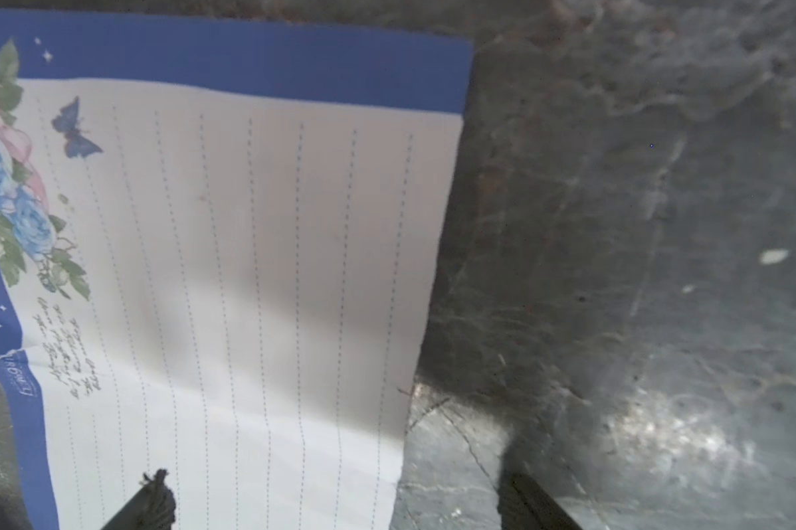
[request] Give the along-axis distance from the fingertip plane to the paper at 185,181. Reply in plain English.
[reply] Ignoring sideways offset, the paper at 185,181 is ahead of the fingertips along the gripper's pointing direction by 2.5 cm.
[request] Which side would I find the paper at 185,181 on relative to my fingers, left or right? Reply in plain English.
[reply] The lateral correction needed for the paper at 185,181 is to the left.
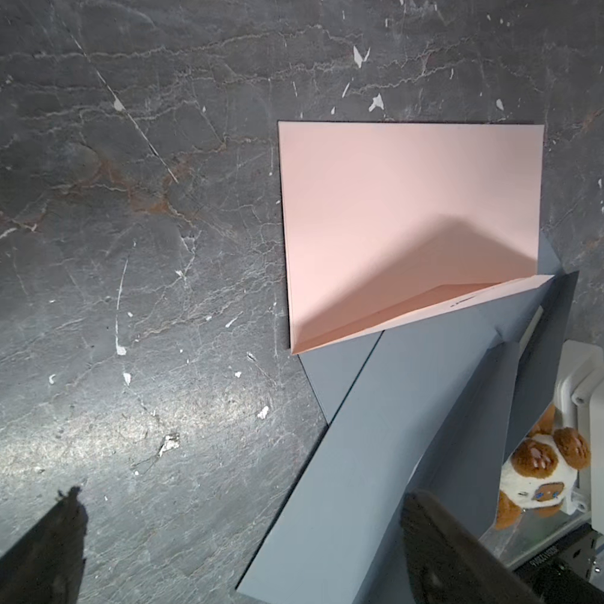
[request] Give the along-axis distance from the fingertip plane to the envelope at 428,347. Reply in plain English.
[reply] Ignoring sideways offset, the envelope at 428,347 is ahead of the fingertips along the gripper's pointing direction by 16.2 cm.
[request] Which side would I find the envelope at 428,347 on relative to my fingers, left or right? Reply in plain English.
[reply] The lateral correction needed for the envelope at 428,347 is to the right.
